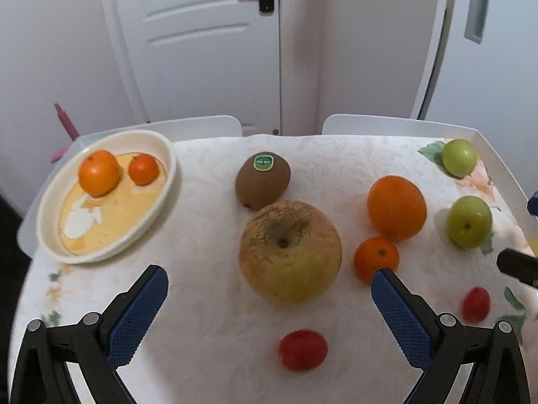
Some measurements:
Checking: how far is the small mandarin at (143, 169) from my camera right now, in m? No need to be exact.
approx. 0.23 m

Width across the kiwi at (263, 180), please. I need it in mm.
approx. 46 mm

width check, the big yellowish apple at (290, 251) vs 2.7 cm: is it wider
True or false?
true

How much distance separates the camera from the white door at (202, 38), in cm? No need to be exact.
approx. 86 cm

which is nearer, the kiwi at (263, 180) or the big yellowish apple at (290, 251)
the big yellowish apple

